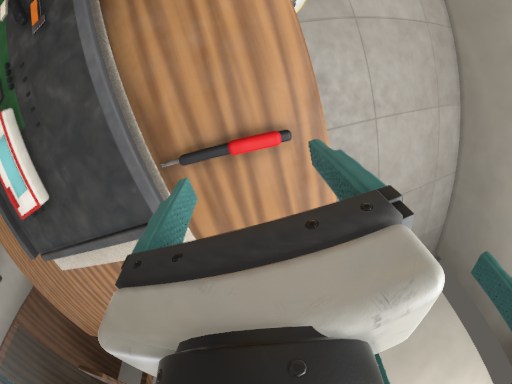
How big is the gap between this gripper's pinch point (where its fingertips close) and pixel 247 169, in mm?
162

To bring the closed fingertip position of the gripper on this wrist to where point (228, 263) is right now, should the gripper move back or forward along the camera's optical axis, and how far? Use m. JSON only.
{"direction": "back", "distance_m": 0.121}

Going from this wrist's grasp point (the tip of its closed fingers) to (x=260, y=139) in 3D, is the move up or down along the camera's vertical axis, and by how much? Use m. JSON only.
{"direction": "up", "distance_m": 0.057}

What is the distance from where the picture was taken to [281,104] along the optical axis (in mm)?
298

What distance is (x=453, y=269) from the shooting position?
1.375 m

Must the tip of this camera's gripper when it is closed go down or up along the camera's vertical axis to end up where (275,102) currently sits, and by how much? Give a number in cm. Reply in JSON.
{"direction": "up", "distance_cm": 11.5}

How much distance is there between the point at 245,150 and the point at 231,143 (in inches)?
0.91

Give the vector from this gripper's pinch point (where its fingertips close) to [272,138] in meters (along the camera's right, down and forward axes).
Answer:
(0.029, -0.059, 0.114)

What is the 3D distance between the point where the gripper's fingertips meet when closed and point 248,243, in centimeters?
12.1

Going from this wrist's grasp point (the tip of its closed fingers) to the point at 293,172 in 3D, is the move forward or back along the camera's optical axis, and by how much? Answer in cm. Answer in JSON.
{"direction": "forward", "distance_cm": 16.8}

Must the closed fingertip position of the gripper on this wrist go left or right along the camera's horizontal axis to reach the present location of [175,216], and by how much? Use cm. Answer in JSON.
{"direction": "left", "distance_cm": 5.1}

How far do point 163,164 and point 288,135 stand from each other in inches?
8.08

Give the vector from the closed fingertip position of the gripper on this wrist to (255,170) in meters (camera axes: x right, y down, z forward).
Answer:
(0.004, -0.017, 0.162)

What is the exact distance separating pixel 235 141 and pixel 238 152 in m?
0.017

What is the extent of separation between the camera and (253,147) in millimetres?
304

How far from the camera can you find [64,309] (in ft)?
2.013

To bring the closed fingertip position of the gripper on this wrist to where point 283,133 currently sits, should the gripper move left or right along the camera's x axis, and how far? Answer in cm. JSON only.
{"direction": "right", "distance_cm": 4.6}

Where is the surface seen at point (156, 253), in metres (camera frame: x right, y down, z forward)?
(-0.041, 0.025, 0.078)

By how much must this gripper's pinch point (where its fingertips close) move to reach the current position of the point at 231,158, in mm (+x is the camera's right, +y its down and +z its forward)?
(-34, -35, 150)

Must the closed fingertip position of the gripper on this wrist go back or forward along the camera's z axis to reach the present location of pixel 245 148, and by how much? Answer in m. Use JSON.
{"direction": "forward", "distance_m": 0.119}
